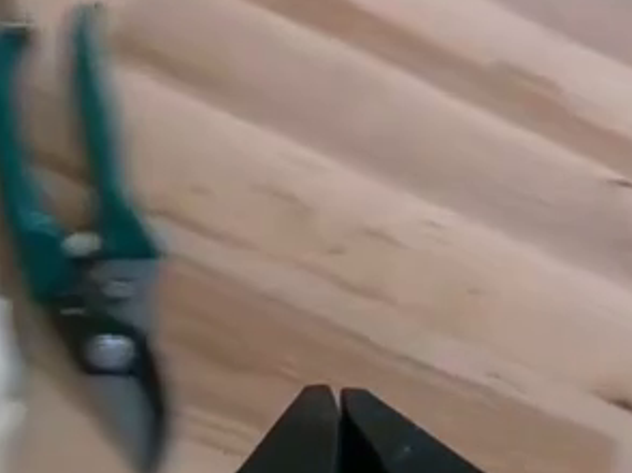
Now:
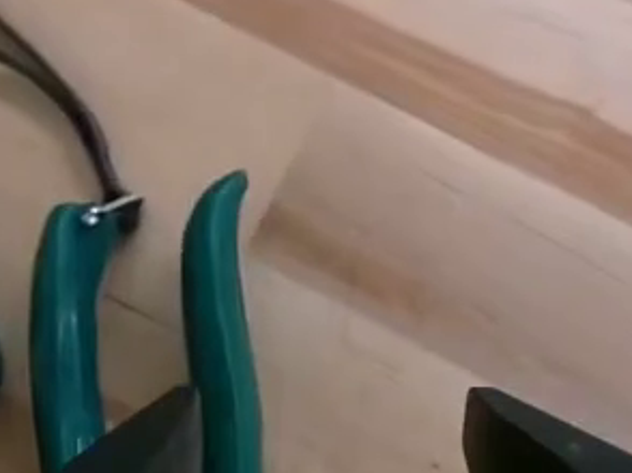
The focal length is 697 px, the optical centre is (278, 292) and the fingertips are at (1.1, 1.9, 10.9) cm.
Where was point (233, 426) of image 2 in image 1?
[106, 131]
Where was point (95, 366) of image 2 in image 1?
[26, 120]
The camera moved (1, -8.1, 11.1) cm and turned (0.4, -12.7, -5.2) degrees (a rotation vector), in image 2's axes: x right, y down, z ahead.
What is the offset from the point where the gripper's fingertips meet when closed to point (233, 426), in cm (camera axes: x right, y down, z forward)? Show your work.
Same point in image 1: (106, 131)
Lens distortion: small
Corrected for the turn = (106, 131) rotated by (-0.4, 12.7, 5.2) degrees = (278, 133)
Parallax in y = 133 - 426 = -293 px
Pixels from centre = 133 - 292 = -159 px
Depth = (focal length * move down - pixels from centre * move ahead) / parallax = (697 * (-8.1) - (-159) * 11.1) / (-293) = (-5645.7 - (-1764.9)) / (-293) = -3880.8 / (-293) = 13.2 cm
Right of the camera = (x - centre x) * depth / focal length = (233 - 278) * 13.2 / 697 = -0.9 cm
Down from the camera = (y - centre y) * depth / focal length = (426 - 292) * 13.2 / 697 = 2.5 cm
From the fingertips = (right, down, depth) - fingertips = (-0.9, 2.5, 13.2) - (1.1, 1.9, 10.9) = (-2.0, 0.6, 2.3) cm
Is that point where the fingertips would close? no
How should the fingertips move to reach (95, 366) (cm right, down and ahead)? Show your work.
Same point in image 1: (26, 120)
Lens distortion: small
Corrected for the turn = (26, 120) rotated by (-0.4, 12.7, 5.2) degrees = (206, 119)
Parallax in y = 119 - 366 = -247 px
Pixels from centre = 119 - 292 = -173 px
Depth = (focal length * move down - pixels from centre * move ahead) / parallax = (697 * (-8.1) - (-173) * 11.1) / (-247) = (-5645.7 - (-1920.3)) / (-247) = -3725.4 / (-247) = 15.1 cm
Right of the camera = (x - centre x) * depth / focal length = (95 - 278) * 15.1 / 697 = -4.0 cm
Down from the camera = (y - centre y) * depth / focal length = (366 - 292) * 15.1 / 697 = 1.6 cm
From the fingertips = (right, down, depth) - fingertips = (-4.0, 1.6, 15.1) - (1.1, 1.9, 10.9) = (-5.1, -0.3, 4.2) cm
Is that point where the fingertips would close? no
